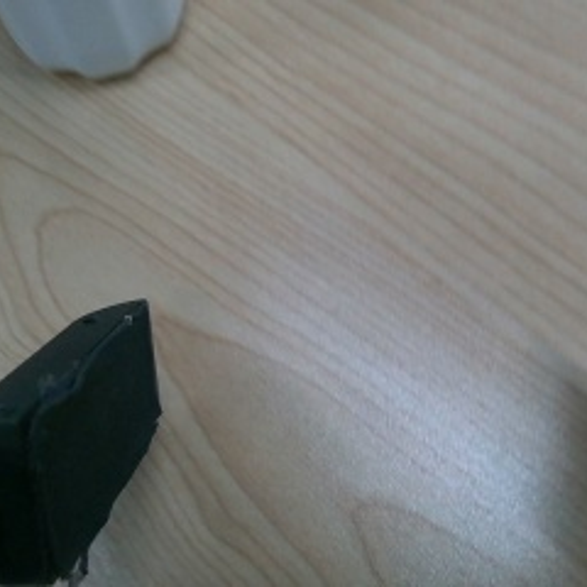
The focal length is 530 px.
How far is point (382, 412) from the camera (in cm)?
10.5
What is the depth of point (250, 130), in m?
0.14
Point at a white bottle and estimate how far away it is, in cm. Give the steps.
Position in the image: (91, 37)
Edge pixels: (15, 39), (169, 39)
Apparent size = 169 - 15 = 154 px
Physical size: about 4.0 cm
Depth = focal length * physical size / apparent size = 530 * 4.0 / 154 = 13.8 cm
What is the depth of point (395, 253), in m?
0.12
